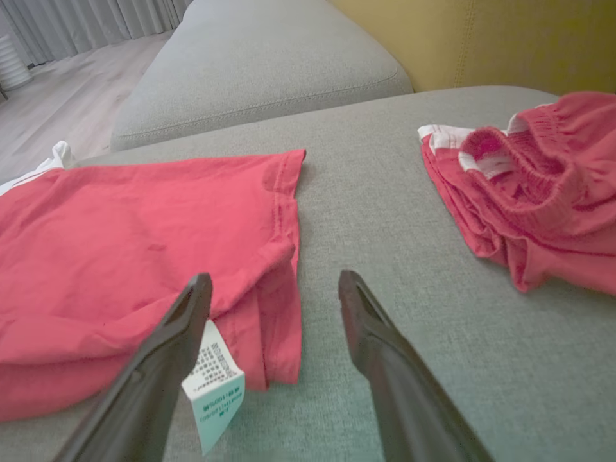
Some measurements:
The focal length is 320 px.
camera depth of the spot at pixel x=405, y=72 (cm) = 58.9
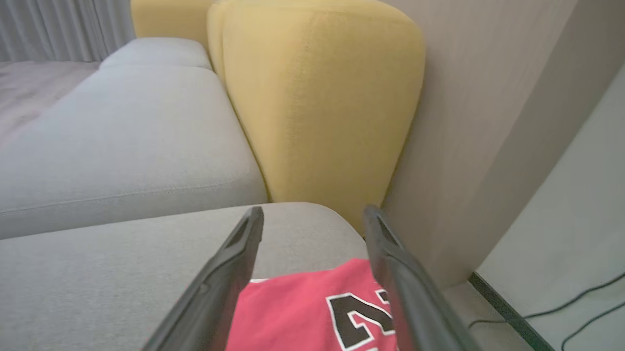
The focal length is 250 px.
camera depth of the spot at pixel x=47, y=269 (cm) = 26.5
